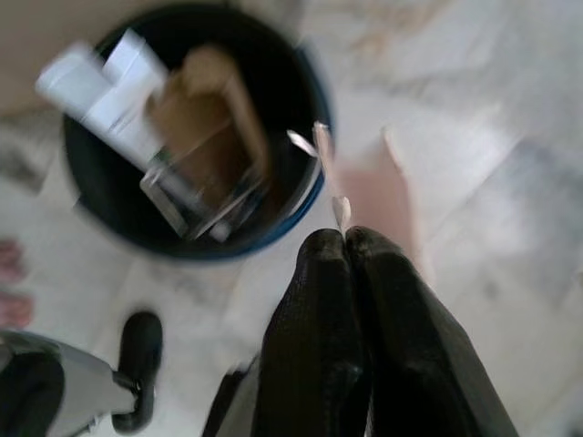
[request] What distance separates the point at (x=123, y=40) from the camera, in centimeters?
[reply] ~40.3 cm.
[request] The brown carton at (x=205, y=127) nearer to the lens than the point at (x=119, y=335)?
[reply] Yes.
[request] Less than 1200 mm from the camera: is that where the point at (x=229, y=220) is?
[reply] Yes.
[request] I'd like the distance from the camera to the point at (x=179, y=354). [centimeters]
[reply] ~65.2 cm.
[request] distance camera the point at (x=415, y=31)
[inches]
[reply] ~26.1 in.
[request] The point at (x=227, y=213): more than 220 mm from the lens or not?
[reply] Yes.
